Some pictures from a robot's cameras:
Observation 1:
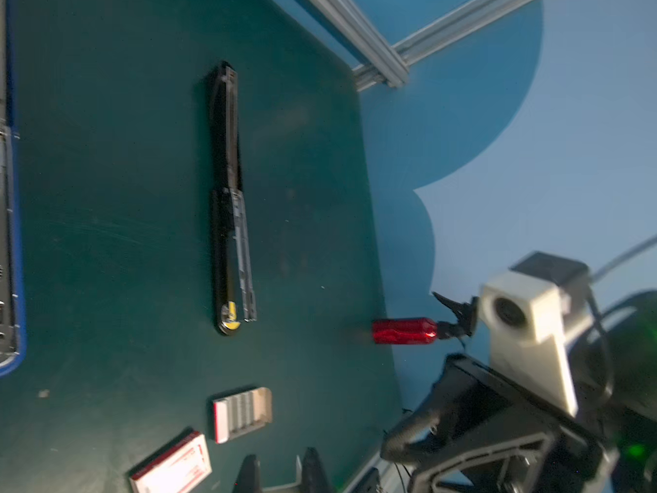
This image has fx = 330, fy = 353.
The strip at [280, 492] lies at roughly 9.0 centimetres from the camera.
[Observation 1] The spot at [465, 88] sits 67.9 centimetres from the camera.
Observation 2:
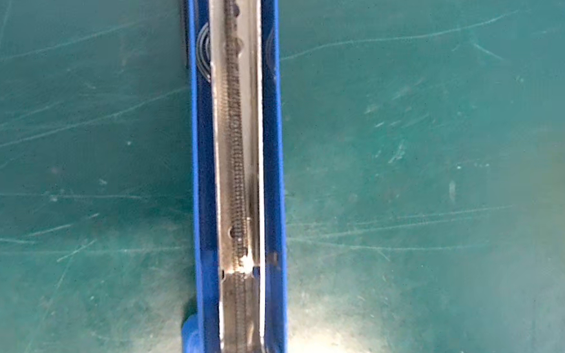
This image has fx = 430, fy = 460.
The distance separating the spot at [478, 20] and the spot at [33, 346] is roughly 17.3 centimetres.
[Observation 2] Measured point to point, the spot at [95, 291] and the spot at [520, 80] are 15.6 centimetres apart.
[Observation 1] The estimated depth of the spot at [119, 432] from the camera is 23.3 centimetres.
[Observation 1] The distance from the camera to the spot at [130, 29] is 30.1 centimetres.
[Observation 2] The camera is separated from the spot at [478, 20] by 14.8 centimetres.
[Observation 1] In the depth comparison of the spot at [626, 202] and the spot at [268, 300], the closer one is the spot at [268, 300].
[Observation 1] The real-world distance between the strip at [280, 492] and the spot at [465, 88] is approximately 72.5 centimetres.
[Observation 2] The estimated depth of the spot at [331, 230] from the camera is 14.7 centimetres.
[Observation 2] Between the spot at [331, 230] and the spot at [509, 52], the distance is 8.3 centimetres.
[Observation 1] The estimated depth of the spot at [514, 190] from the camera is 64.8 centimetres.
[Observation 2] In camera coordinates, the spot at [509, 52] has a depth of 15.2 centimetres.
